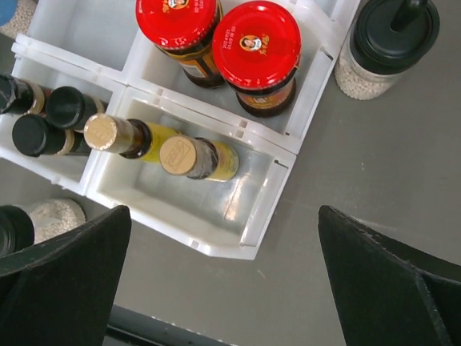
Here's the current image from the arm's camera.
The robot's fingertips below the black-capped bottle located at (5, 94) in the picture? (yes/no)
yes
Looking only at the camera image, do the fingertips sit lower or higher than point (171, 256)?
higher
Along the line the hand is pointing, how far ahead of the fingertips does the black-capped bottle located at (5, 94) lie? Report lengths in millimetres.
about 167 millimetres
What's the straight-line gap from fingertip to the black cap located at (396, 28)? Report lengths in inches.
about 7.9 inches
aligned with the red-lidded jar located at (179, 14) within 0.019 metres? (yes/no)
no
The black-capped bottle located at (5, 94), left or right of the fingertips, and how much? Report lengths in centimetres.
left by 21.4 centimetres
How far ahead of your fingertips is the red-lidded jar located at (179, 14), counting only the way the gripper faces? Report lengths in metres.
about 0.165 metres
